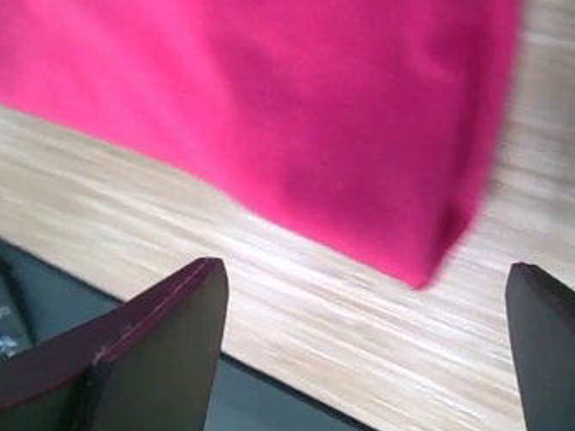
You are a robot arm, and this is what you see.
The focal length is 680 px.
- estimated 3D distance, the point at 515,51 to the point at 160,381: 9.4cm.
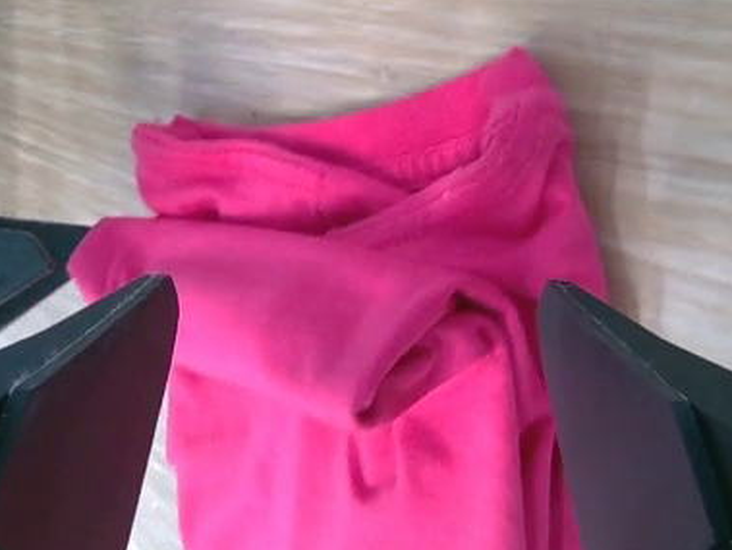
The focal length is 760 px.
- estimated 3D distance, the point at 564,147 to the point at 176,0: 18.8cm.
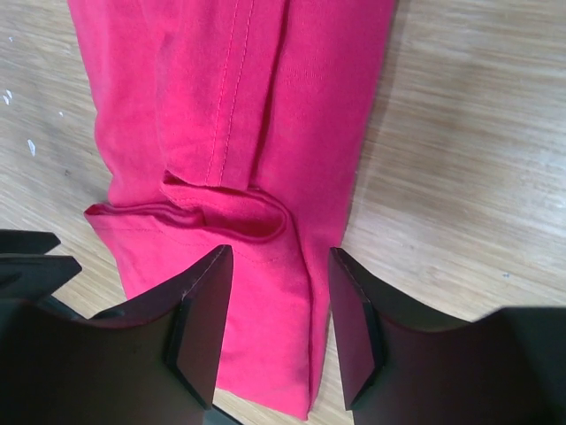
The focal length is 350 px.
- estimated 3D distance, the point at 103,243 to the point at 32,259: 9.3cm.
